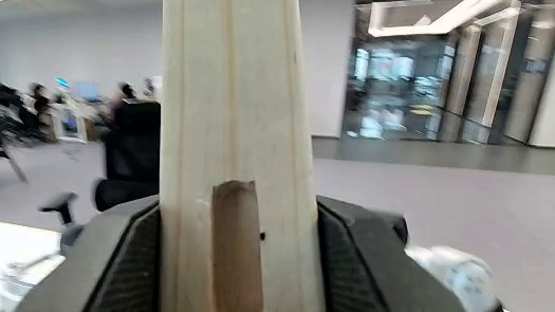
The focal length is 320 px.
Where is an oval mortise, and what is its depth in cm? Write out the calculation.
Location: (235, 221)
Edges: (213, 258), (261, 257)
Apparent span = sqrt((261 - 213)^2 + (258 - 257)^2) = 48 px
Physical span: about 1.2 cm
Distance from the camera = focal length * physical span / apparent span = 320 * 1.2 / 48 = 8.0 cm
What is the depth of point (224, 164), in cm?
8.4
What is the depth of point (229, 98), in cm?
8.9
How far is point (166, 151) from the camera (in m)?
0.087
